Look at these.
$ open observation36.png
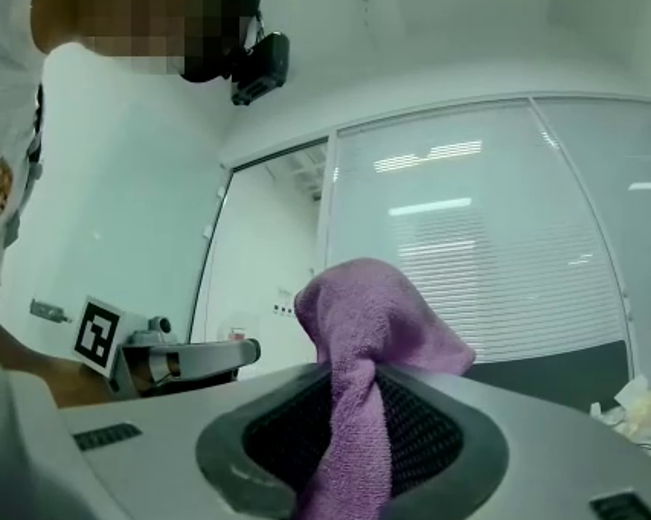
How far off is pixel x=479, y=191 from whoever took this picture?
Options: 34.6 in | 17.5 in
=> 34.6 in
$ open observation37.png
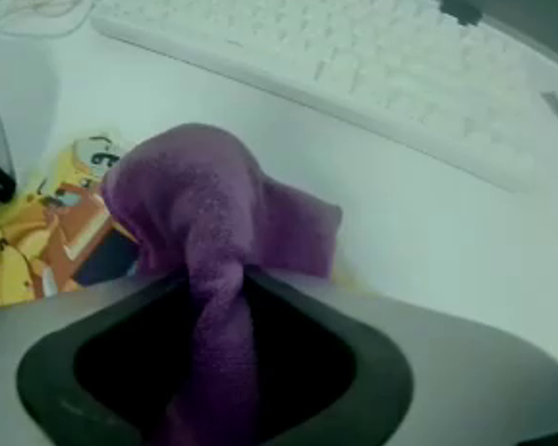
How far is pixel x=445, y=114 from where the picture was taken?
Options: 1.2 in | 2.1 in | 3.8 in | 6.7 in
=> 6.7 in
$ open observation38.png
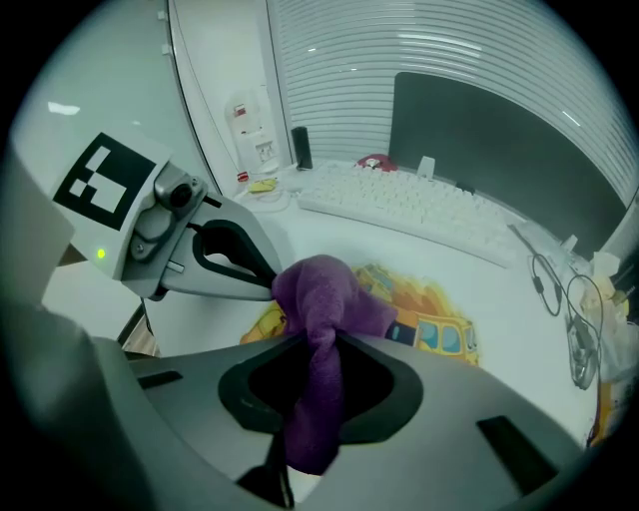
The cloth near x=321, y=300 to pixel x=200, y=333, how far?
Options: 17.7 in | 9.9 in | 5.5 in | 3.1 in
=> 5.5 in
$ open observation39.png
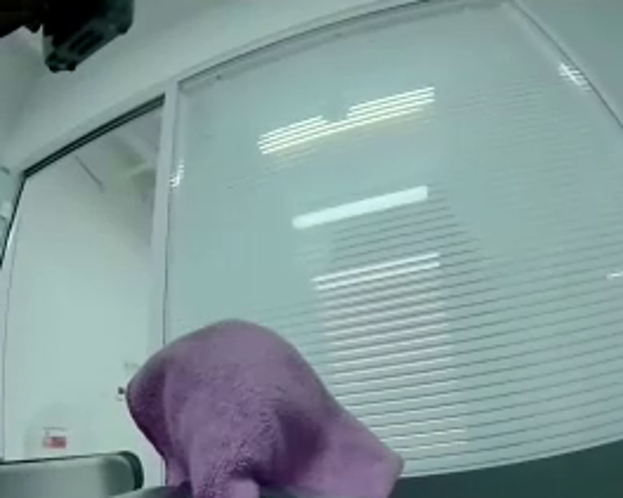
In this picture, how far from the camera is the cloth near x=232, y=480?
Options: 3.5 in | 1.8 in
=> 3.5 in
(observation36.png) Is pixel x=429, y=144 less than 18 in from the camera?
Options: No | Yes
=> No
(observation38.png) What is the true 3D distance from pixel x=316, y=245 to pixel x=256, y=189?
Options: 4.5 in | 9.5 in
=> 9.5 in
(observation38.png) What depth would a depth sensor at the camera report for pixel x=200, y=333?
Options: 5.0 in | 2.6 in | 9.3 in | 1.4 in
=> 5.0 in
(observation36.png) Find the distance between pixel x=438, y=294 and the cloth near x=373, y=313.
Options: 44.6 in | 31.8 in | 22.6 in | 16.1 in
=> 31.8 in
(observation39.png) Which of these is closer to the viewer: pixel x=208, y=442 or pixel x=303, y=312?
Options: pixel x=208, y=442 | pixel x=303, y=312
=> pixel x=208, y=442
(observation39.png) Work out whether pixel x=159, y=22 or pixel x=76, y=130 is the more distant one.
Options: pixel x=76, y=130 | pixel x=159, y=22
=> pixel x=159, y=22
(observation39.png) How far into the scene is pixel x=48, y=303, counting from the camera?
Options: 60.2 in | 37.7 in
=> 60.2 in
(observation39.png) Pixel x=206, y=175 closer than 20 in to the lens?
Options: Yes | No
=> No
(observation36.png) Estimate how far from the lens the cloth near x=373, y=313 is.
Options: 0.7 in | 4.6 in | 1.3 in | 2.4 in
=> 4.6 in
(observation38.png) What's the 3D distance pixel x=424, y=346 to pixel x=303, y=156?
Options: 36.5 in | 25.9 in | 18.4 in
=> 18.4 in
